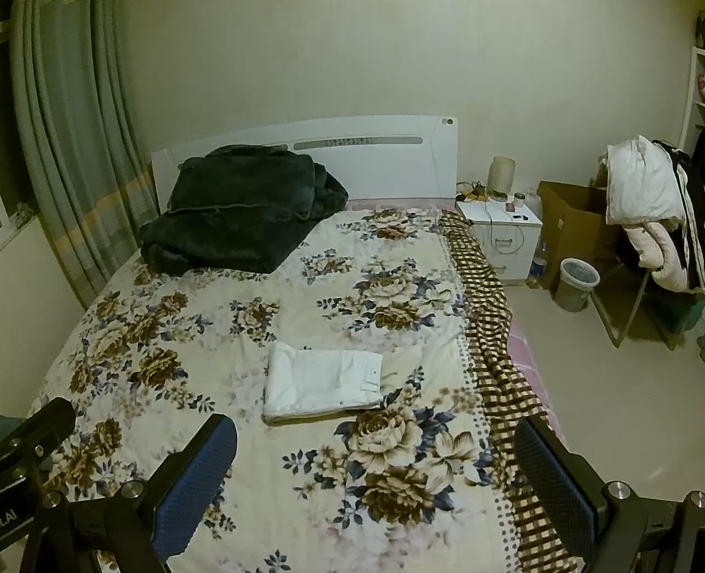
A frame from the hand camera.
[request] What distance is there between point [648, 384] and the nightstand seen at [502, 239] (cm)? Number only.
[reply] 131.0
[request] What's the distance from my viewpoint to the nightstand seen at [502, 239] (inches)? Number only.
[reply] 72.8
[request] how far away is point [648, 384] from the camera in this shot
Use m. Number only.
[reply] 1.350
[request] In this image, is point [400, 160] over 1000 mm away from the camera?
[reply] yes
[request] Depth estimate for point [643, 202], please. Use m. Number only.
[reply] 1.243
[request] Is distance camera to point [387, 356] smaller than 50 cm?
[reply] no
